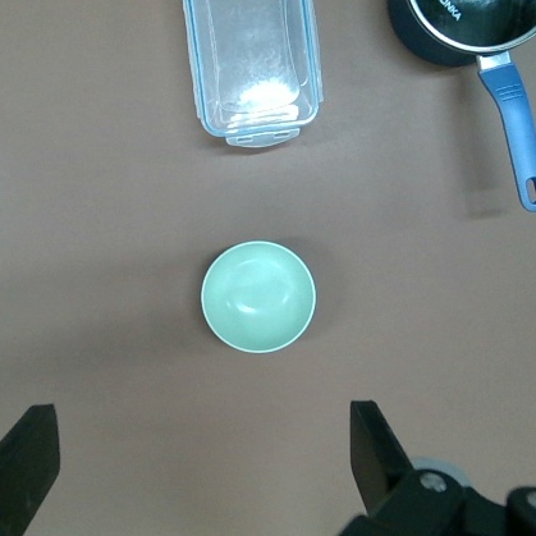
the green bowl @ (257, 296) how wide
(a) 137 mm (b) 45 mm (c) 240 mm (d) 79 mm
a
